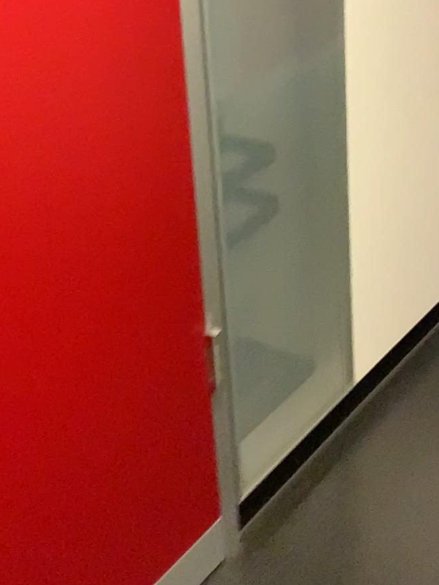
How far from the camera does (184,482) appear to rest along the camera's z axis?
200cm

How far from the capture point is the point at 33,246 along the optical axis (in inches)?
58.8

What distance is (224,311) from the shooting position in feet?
6.51

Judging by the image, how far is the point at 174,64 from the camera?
169cm

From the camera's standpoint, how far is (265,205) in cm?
204

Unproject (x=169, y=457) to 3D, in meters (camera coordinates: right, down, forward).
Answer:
(-0.09, 0.29, 1.94)

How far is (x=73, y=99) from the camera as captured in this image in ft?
4.90

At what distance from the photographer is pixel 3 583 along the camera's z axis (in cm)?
162

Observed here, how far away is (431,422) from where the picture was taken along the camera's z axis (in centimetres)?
251

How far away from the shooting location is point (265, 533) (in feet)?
7.25
